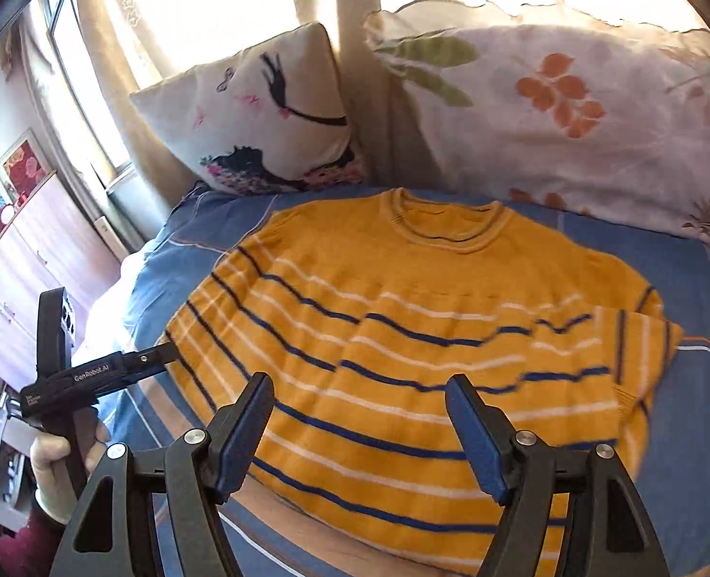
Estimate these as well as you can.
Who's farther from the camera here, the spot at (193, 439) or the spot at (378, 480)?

the spot at (378, 480)

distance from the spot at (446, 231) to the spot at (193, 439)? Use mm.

268 mm

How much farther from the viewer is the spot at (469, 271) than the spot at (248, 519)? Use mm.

85 mm

